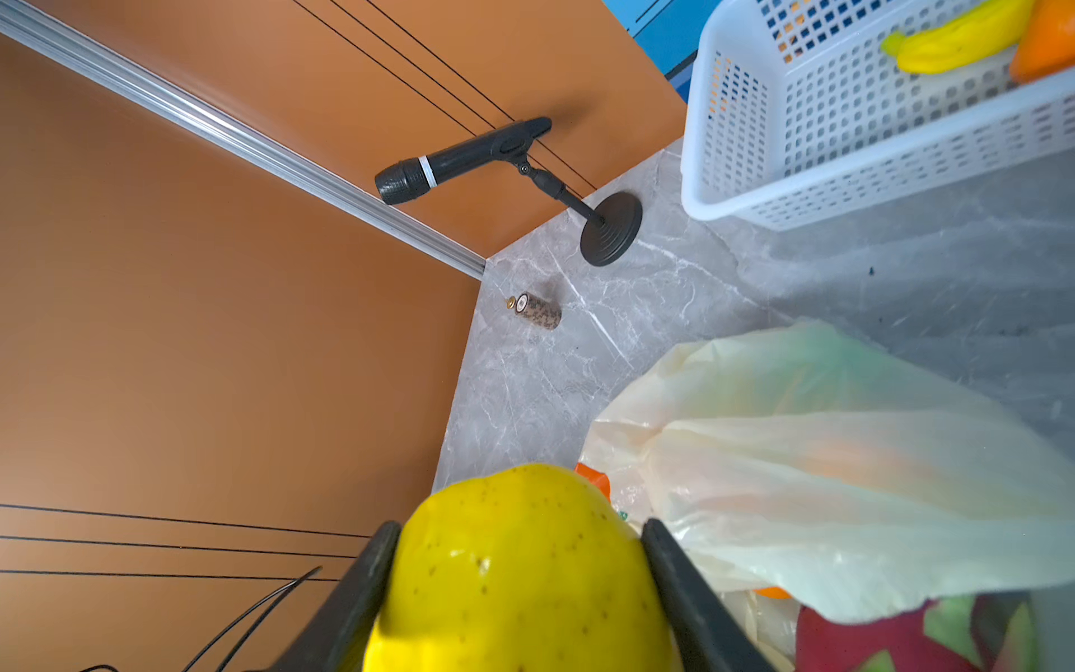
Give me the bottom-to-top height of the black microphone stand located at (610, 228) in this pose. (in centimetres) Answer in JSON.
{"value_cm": 17.4}

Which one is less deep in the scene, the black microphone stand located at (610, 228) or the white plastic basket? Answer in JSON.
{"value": "white plastic basket"}

